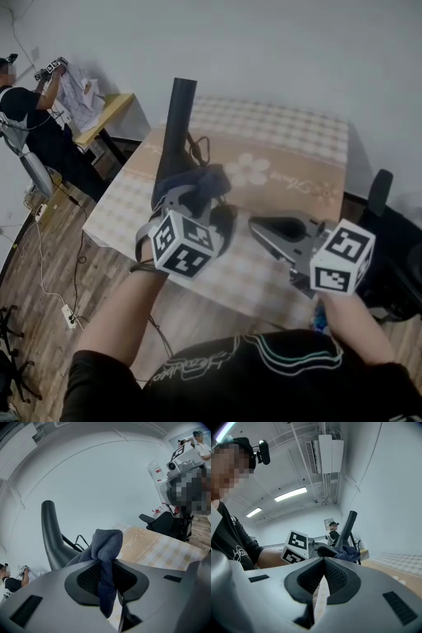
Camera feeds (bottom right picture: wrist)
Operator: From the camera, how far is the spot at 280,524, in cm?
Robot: The depth is 339.3 cm.
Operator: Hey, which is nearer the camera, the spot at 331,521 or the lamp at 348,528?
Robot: The lamp at 348,528 is in front.
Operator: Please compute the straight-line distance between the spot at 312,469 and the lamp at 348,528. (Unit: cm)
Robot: I get 192.1 cm.
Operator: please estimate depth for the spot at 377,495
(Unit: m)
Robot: Maybe 0.637 m.
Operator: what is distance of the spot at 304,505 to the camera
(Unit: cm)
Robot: Roughly 291.6 cm.
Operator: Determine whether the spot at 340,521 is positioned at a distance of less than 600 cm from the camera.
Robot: Yep.
